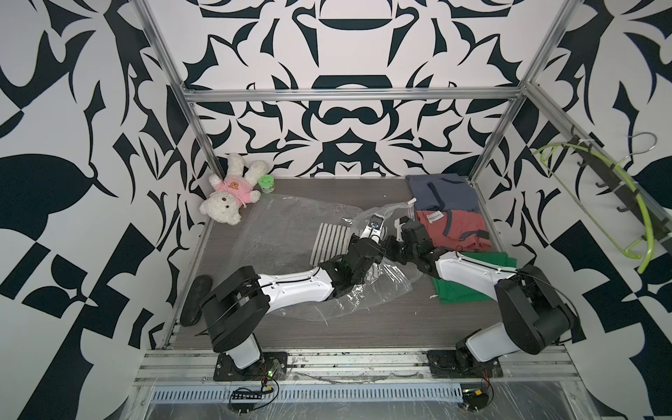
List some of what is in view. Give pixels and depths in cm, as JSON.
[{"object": "blue tank top", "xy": [439, 191], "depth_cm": 114.9}]
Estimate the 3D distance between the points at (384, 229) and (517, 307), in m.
0.543
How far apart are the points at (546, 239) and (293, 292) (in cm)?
82.7
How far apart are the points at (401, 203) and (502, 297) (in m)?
0.526
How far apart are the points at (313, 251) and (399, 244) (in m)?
0.326
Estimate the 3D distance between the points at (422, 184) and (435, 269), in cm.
58.7
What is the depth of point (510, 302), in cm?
45.6
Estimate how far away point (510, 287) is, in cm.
46.4
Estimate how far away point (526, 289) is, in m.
0.506
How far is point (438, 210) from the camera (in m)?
1.074
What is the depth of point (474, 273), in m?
0.556
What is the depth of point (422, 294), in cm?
88.5
